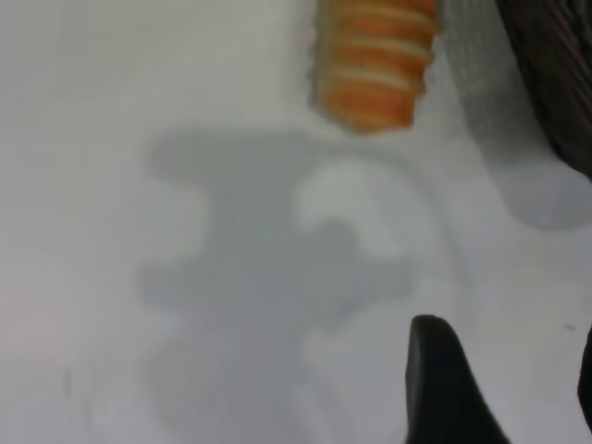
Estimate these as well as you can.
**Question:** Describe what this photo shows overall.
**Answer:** A blurry close view looks down on a pale surface with soft grey shadows across it. An orange, ridged object and a dark brown, textured object are partly in view at the top, and black gripper fingers reach in from the lower right.

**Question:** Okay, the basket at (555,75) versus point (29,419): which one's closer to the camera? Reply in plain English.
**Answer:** It looks like the basket at (555,75) is nearer.

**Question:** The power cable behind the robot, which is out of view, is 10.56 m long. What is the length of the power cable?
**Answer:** 10.56 m

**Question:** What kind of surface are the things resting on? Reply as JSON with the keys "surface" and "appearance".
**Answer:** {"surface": "tabletop", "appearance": "plain and pale"}

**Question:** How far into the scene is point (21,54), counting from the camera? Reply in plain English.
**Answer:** 31.5 cm or so.

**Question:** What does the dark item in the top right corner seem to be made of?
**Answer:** It seems to be made of a dark brown woven material.

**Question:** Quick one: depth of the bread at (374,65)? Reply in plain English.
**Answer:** About 29.0 cm from the camera.

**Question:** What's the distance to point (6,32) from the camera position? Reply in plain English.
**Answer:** Its depth is about 31.4 cm.

